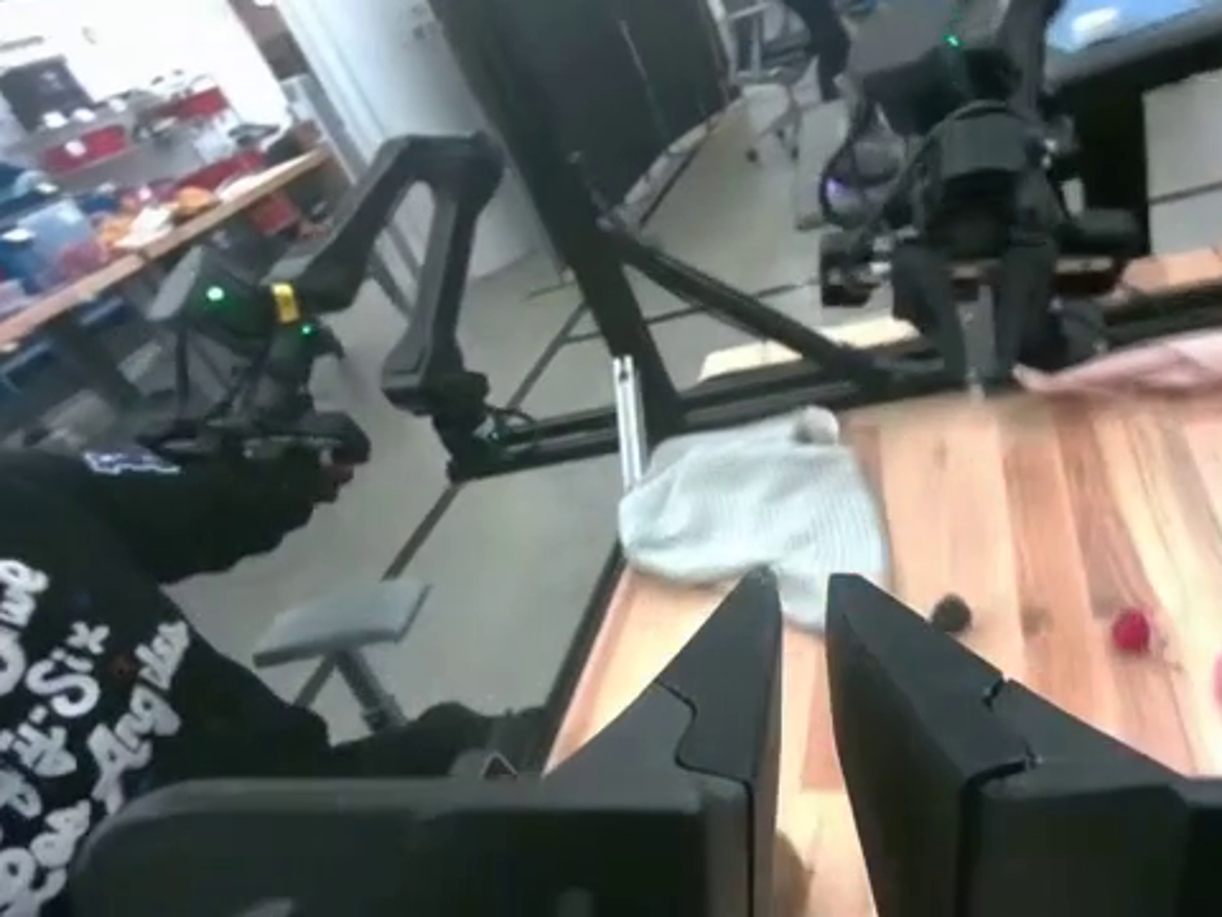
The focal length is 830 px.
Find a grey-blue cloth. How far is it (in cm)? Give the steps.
Location: (752, 497)
Endpoints: (629, 562), (877, 505)
Apparent size = sqrt((877 - 629)^2 + (562 - 505)^2) = 254 px
Real size: about 20.7 cm
Distance = focal length * real size / apparent size = 830 * 20.7 / 254 = 67.6 cm
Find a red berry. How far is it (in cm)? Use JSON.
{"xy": [1131, 627], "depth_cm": 48.0}
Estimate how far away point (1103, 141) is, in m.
0.986
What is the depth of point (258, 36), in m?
4.082
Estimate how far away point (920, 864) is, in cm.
7.3
